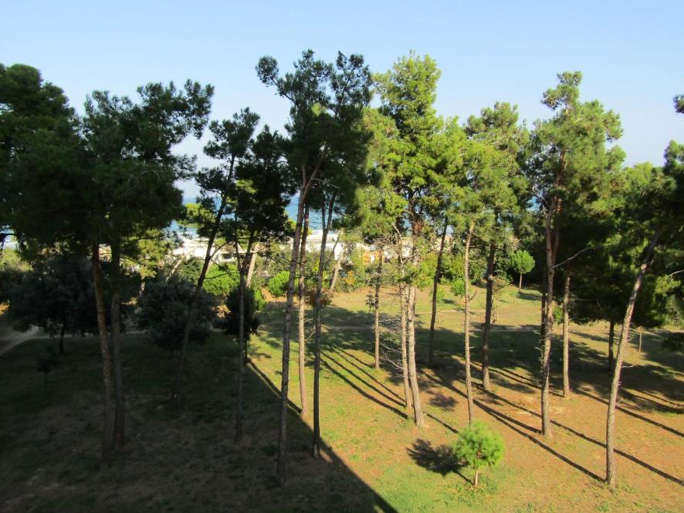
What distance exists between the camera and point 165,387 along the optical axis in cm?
2348

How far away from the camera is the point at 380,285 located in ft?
73.4

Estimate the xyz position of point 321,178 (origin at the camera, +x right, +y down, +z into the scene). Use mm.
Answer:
(-680, -2638, 14988)

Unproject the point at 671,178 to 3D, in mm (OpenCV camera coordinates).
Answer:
(9432, -2237, 12621)

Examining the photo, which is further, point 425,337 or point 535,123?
point 425,337

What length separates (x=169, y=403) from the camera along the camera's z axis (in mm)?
21345

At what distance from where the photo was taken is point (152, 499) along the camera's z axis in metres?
13.5

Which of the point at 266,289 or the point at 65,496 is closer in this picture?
the point at 65,496

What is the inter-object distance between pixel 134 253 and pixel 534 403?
65.0ft

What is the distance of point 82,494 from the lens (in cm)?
1377

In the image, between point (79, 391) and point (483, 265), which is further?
point (483, 265)

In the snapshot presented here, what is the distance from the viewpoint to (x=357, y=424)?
19567 millimetres

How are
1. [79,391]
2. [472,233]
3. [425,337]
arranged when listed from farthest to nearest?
1. [425,337]
2. [79,391]
3. [472,233]

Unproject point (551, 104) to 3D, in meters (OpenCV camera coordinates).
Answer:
(7.94, -5.76, 16.64)

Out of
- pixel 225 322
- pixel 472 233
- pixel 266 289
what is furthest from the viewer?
pixel 266 289

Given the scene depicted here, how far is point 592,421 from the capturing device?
803 inches

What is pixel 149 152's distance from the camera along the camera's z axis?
48.8ft

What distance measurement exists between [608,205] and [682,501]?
10.6m

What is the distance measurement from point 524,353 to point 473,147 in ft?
66.4

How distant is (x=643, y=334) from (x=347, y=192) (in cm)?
3659

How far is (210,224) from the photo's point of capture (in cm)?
1942

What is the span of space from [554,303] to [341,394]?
23041 mm

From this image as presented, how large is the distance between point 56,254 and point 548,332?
1847cm
